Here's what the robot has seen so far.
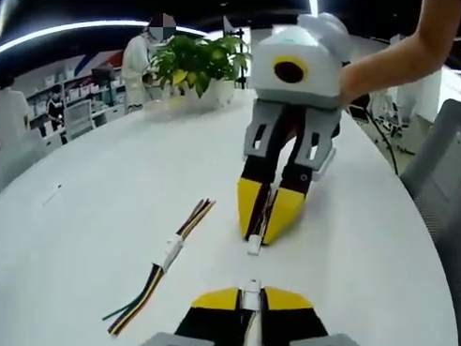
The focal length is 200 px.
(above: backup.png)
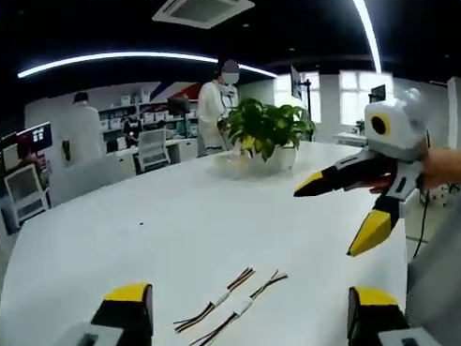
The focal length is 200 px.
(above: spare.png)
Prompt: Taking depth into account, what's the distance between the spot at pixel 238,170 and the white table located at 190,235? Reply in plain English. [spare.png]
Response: Taking depth into account, the spot at pixel 238,170 and the white table located at 190,235 are 447 mm apart.

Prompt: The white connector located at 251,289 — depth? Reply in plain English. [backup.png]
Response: The distance from the camera to the white connector located at 251,289 comes out to 109 mm.

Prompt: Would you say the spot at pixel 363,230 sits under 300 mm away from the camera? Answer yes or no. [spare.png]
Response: Yes

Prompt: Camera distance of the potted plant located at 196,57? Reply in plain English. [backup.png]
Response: The estimated depth of the potted plant located at 196,57 from the camera is 589 mm.

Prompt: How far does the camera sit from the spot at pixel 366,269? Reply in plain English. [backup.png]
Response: The camera sees the spot at pixel 366,269 at a depth of 113 mm.

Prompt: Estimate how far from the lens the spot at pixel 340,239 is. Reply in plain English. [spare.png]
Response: The camera depth at the spot at pixel 340,239 is 338 mm.

